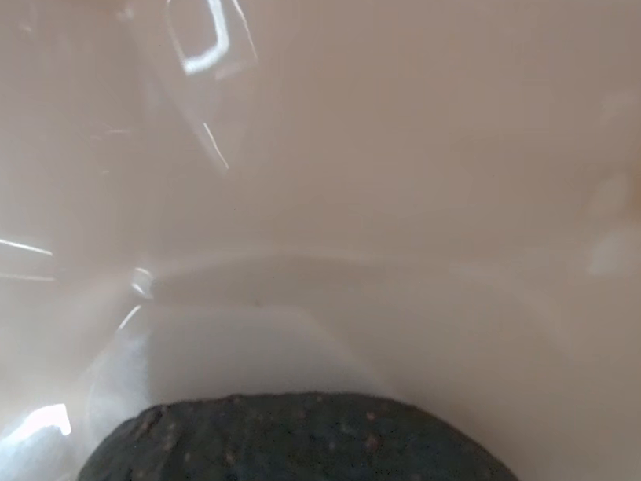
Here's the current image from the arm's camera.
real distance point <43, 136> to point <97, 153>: 7 millimetres.
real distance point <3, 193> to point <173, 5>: 34 millimetres.
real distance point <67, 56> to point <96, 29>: 5 millimetres.
